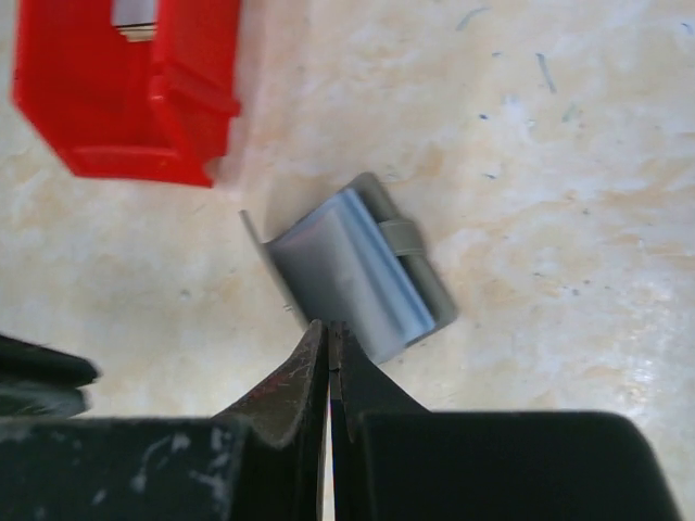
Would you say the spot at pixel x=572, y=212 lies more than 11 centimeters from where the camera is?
Yes
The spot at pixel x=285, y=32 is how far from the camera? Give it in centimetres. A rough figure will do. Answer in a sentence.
That's 31 centimeters.
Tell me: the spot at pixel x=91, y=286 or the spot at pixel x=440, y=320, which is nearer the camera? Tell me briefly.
Closer: the spot at pixel x=440, y=320
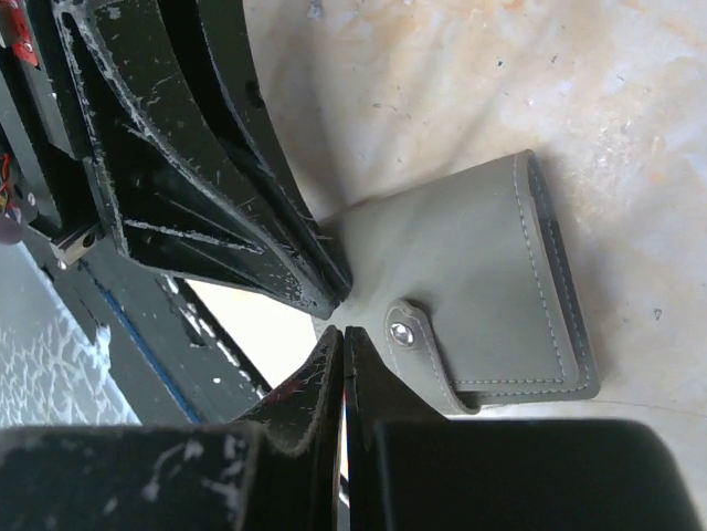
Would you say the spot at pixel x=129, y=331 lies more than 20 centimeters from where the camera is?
Yes
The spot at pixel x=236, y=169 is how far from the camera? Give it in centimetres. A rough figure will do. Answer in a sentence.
That's 15 centimeters.
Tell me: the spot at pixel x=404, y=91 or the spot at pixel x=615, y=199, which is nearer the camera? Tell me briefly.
Closer: the spot at pixel x=615, y=199
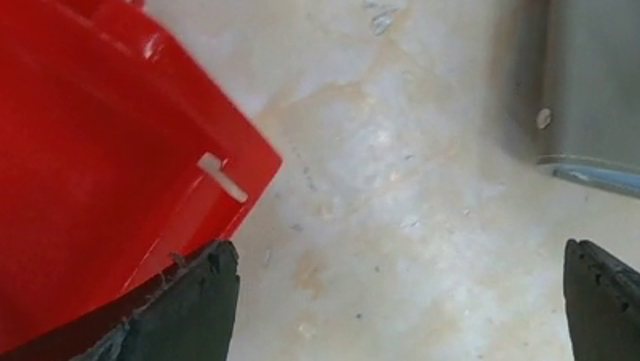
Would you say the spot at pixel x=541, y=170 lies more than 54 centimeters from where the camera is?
No
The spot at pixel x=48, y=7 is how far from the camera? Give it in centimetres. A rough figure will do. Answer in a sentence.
That's 13 centimeters.
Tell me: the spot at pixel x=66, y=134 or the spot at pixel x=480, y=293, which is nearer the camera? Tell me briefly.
Closer: the spot at pixel x=66, y=134
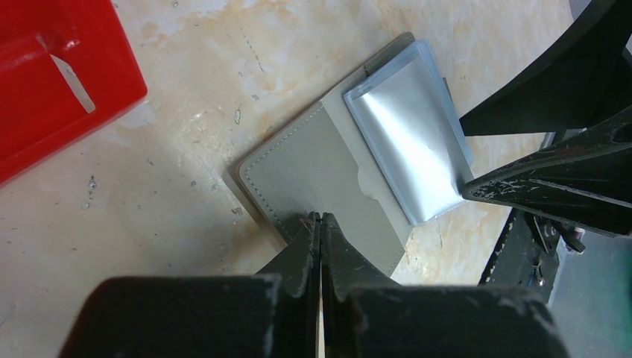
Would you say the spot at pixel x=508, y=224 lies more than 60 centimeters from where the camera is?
No
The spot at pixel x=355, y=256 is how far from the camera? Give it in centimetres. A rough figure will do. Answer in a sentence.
That's 10 centimeters.
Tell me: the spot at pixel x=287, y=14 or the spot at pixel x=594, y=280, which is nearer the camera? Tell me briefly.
Closer: the spot at pixel x=287, y=14
